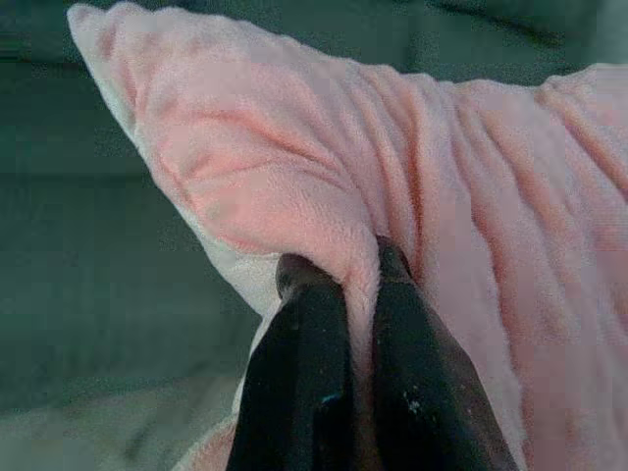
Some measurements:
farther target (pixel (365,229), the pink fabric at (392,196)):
the pink fabric at (392,196)
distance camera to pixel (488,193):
12.3 cm
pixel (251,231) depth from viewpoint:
9.3 cm
